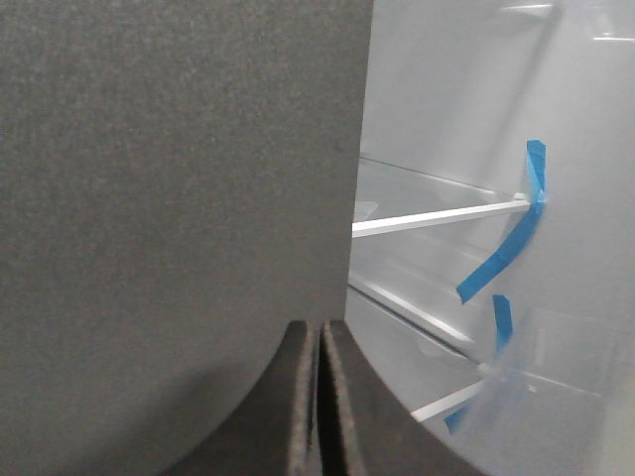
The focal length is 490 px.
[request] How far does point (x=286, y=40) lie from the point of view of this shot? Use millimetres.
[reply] Depth: 145 millimetres.
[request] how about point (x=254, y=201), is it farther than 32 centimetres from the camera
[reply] no
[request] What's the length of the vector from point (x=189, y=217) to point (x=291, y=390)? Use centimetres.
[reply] About 7 centimetres.
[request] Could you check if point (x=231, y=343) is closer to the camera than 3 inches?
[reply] no
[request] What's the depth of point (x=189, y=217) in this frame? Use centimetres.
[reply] It's about 14 centimetres away.
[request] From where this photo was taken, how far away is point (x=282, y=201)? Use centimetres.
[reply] Close to 16 centimetres.
